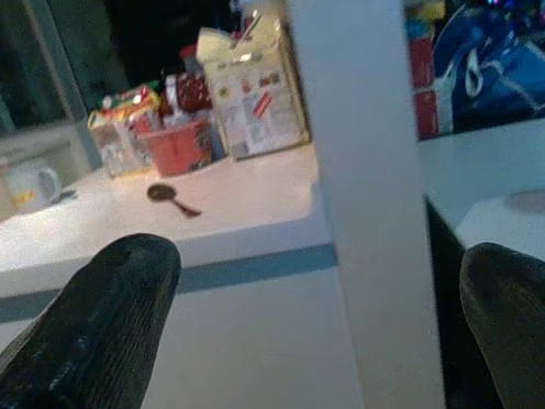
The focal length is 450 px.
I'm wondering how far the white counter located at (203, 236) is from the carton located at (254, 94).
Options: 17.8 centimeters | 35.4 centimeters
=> 35.4 centimeters
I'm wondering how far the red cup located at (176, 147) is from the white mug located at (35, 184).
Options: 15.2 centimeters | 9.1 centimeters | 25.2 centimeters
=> 25.2 centimeters
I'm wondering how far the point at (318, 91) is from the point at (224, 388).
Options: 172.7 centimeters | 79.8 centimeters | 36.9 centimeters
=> 36.9 centimeters
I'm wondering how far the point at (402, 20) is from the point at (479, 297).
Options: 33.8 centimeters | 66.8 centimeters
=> 33.8 centimeters
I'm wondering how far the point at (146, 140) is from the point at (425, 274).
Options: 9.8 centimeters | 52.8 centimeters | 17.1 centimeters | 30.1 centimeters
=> 52.8 centimeters
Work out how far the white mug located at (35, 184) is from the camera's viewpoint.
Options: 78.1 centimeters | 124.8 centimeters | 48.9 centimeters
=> 78.1 centimeters
